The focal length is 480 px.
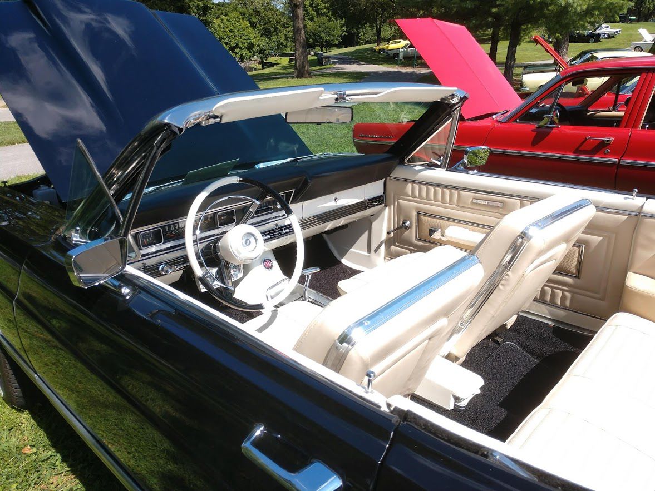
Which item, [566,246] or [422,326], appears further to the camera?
[566,246]

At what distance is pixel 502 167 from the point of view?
495 centimetres

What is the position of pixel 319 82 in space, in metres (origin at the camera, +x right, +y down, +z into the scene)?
(-0.29, -5.76, 16.81)

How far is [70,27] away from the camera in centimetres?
312

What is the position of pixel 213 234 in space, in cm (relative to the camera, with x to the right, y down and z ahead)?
(-56, -5, 233)

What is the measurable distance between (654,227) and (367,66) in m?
22.8

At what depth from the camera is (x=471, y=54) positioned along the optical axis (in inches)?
244

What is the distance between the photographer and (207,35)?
13.4 ft

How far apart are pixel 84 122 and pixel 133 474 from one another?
7.55ft

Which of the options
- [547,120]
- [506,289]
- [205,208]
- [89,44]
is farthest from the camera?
[547,120]

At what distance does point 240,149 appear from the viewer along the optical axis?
126 inches

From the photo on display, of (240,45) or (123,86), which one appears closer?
(123,86)

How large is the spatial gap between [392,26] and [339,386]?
4067 centimetres

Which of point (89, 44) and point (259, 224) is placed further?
point (89, 44)

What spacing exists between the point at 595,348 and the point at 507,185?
40.4 inches

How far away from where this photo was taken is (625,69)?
171 inches

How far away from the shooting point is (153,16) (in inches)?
147

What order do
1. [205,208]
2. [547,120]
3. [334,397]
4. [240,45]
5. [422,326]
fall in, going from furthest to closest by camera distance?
[240,45] → [547,120] → [205,208] → [422,326] → [334,397]

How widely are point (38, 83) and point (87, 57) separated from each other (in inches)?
14.6

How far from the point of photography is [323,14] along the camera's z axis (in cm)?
3784

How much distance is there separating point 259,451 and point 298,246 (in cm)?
140

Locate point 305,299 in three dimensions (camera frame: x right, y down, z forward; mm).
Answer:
(-126, 314, 2777)

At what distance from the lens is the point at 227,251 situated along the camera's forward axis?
223 centimetres
